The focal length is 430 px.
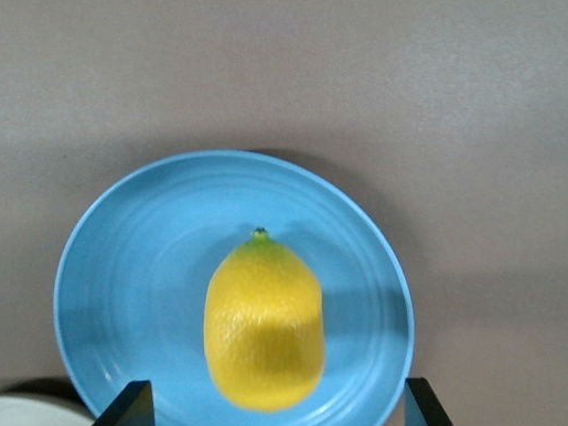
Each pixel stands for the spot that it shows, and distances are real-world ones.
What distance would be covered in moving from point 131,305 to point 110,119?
10.8cm

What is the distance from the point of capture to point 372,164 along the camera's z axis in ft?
0.759

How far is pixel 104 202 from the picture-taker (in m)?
0.229

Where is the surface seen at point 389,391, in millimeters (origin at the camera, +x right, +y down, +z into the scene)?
(59, 99, 230)

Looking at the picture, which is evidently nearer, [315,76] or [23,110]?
[315,76]

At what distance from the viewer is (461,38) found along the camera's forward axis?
213 mm

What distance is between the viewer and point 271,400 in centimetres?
19.9

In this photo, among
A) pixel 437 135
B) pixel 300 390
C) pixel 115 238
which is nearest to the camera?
pixel 300 390

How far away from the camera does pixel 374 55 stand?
0.724 feet

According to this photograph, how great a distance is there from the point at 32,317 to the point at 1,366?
0.149 ft

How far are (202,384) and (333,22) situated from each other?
22.1cm

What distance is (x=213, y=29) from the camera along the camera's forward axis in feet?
0.751

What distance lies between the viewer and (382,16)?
217mm

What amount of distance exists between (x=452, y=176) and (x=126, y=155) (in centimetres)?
18.2

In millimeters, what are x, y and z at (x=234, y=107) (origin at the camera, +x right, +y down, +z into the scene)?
(-27, -57, 235)

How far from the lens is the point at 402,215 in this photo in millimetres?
234

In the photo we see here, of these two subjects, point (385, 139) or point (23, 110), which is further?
point (23, 110)

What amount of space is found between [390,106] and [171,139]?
12.1cm

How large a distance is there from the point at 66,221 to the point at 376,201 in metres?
0.183

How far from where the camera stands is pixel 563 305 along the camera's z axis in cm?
23.1

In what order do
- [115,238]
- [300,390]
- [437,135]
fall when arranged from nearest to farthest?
[300,390], [437,135], [115,238]

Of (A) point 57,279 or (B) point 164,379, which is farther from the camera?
(B) point 164,379

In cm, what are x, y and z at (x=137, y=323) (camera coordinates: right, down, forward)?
(-8.8, 6.7, 25.9)
